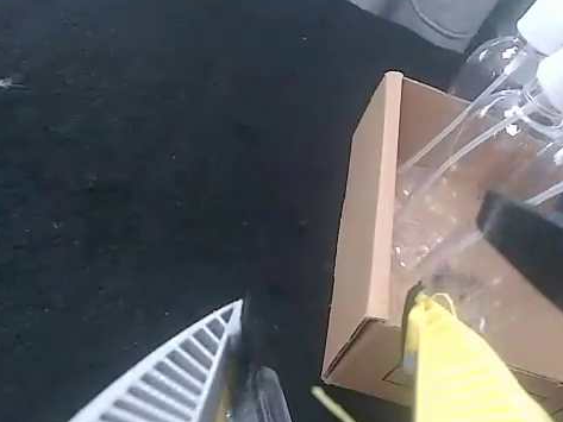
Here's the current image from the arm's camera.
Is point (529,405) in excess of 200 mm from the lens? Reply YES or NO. NO
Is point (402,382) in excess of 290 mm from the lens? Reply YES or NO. NO
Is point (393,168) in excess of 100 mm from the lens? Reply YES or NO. YES
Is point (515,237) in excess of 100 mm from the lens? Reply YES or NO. YES
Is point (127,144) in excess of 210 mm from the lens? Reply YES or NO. YES
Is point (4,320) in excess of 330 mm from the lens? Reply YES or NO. NO
